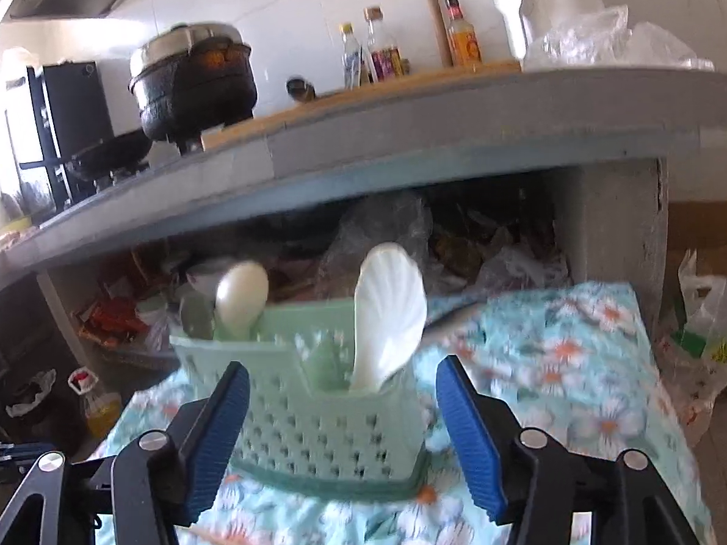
Q: How far away does the shell spoon sit from the point where this was shot? In centimetres, please. Reply in plain English.
A: The camera is 22.5 centimeters from the shell spoon.
Q: What is the length of the shell spoon at its widest or tallest, whichever is longer? In centimetres, please. Reply in plain English.
A: 8.2 centimeters end to end.
Q: Can you tell how far the holder is from the camera? In centimetres, please. Reply in plain English.
A: I'd estimate 22.1 centimeters.
